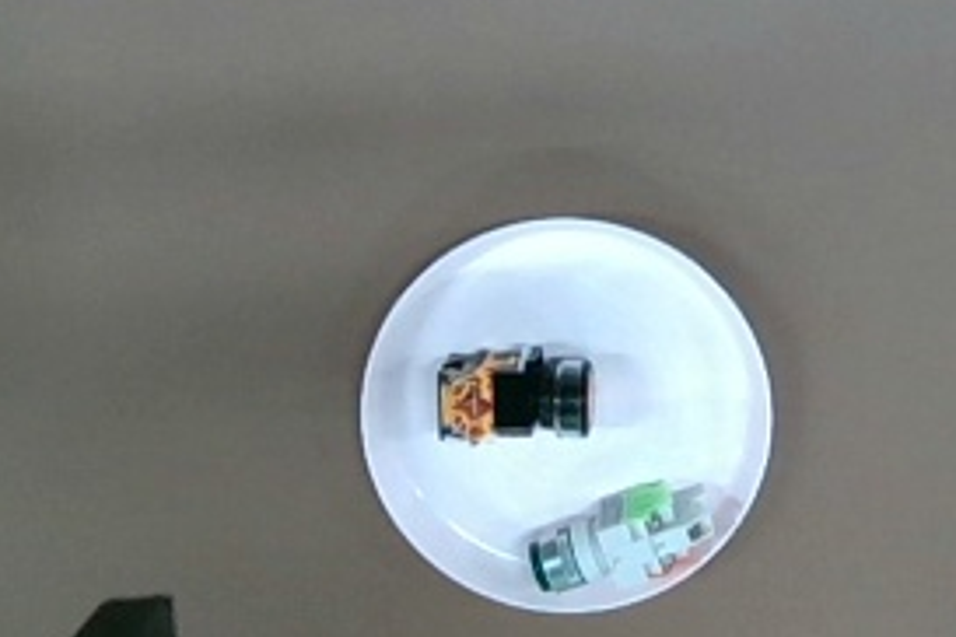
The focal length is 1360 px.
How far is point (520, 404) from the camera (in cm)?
59.0
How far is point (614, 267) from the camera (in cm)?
61.0
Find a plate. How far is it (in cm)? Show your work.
Pixel: (593, 292)
Endpoints: (362, 414), (768, 414)
Apparent size = 768 - 362 = 406 px
Actual size: about 18.3 cm
Depth = focal length * actual size / apparent size = 1360 * 18.3 / 406 = 61.3 cm
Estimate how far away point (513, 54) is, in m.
0.60
